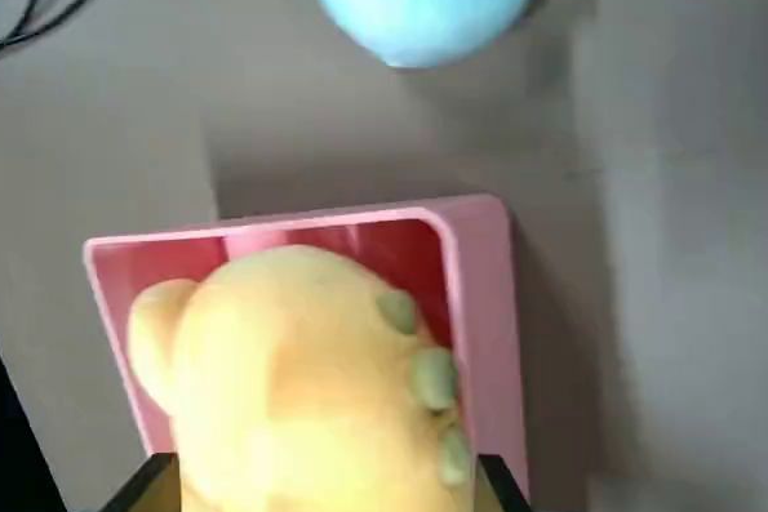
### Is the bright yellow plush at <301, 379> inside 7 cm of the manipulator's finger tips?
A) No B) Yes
B) Yes

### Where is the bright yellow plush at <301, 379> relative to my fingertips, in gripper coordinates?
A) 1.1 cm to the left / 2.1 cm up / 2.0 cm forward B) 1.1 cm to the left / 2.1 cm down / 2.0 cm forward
A) 1.1 cm to the left / 2.1 cm up / 2.0 cm forward

